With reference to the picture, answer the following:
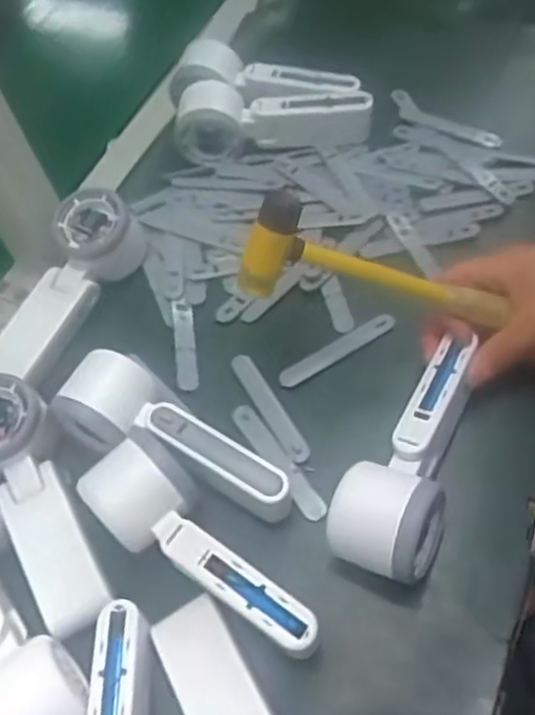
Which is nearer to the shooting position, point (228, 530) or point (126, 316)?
point (228, 530)

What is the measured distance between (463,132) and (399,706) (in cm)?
46.3

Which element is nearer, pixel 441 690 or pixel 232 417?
pixel 441 690

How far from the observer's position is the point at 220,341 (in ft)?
1.756

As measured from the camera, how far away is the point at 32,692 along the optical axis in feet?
1.265

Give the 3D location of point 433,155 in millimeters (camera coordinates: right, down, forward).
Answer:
(142, -173, 611)

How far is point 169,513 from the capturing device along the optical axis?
433 mm

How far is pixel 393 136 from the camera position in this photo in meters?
0.636

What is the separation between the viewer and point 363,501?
42.0 cm

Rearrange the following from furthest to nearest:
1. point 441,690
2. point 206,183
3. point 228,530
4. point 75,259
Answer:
point 206,183 > point 75,259 > point 228,530 > point 441,690

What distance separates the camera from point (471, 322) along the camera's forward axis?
46.3cm

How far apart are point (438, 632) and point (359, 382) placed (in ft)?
0.610

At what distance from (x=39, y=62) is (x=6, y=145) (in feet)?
4.396

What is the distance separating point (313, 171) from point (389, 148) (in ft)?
0.239

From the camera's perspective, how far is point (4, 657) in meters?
0.402

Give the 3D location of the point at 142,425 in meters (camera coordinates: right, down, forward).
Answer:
(-0.079, 0.043, 0.467)

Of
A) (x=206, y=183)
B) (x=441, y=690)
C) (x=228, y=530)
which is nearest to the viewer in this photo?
(x=441, y=690)

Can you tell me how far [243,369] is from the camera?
0.517 metres

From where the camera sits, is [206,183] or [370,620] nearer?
[370,620]

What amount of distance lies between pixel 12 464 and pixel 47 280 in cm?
15.1

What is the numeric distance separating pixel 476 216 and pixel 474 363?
0.546 ft

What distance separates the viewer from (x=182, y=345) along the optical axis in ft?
1.757

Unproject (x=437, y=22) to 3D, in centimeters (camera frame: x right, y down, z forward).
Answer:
(18.9, -37.4, 79.2)
